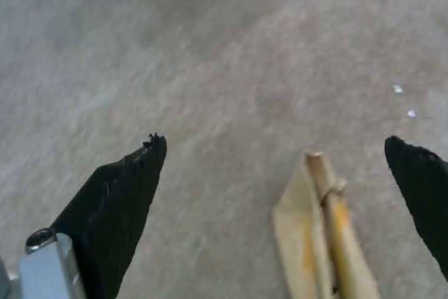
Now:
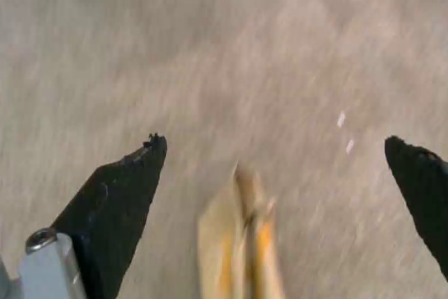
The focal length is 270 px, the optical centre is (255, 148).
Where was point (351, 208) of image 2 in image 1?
hidden
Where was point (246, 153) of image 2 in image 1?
[307, 140]
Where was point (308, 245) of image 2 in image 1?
[381, 219]
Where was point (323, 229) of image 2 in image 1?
[395, 202]
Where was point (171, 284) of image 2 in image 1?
[255, 275]
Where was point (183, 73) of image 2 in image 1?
[237, 77]
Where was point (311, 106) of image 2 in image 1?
[365, 83]
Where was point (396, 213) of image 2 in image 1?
out of view
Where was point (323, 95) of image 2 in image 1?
[375, 69]
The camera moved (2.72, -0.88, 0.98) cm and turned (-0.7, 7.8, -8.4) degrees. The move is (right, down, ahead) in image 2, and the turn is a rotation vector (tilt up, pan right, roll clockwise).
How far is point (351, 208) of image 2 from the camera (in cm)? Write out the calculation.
In image 1: hidden, so can't triangulate
Depth by eye: about 31.0 cm
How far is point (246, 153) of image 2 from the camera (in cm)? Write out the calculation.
In image 1: (307, 140)
Lens distortion: small
Without the rotation = (307, 140) rotated by (0.7, -7.8, 8.4) degrees = (271, 142)
Shift in x = 271 - 246 = 25 px
Pixels from centre = 271 - 255 = 16 px
Depth = (focal length * move right - pixels from centre * move ahead) / shift = (270 * 2.72 - 16 * 0.98) / 25 = (734.4 - 15.68) / 25 = 718.72 / 25 = 28.7 cm
